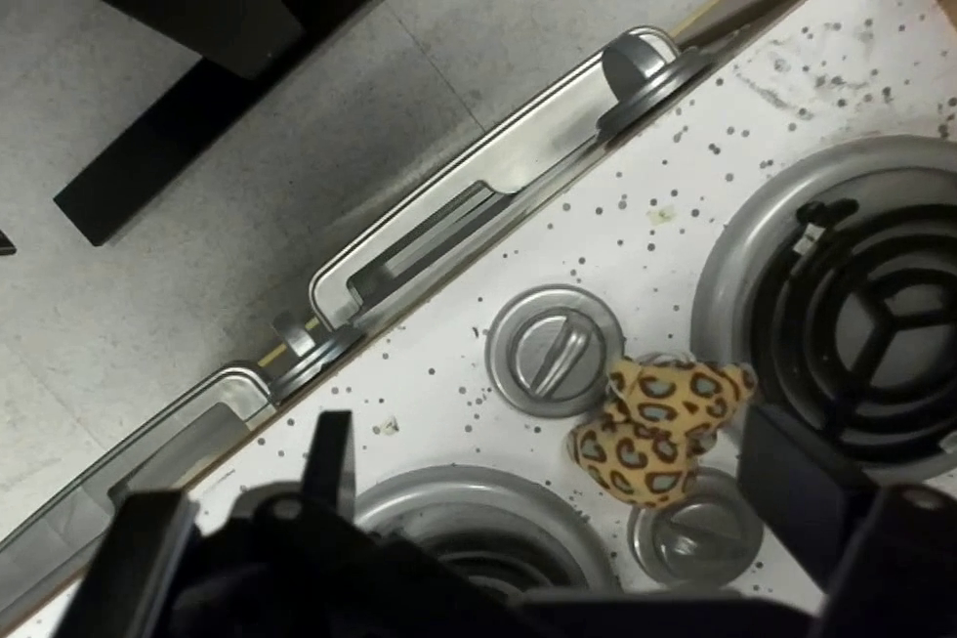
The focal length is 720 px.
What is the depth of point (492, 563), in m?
0.297
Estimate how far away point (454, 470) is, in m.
0.295
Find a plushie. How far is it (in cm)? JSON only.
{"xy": [649, 431], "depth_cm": 25.5}
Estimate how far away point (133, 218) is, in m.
0.843
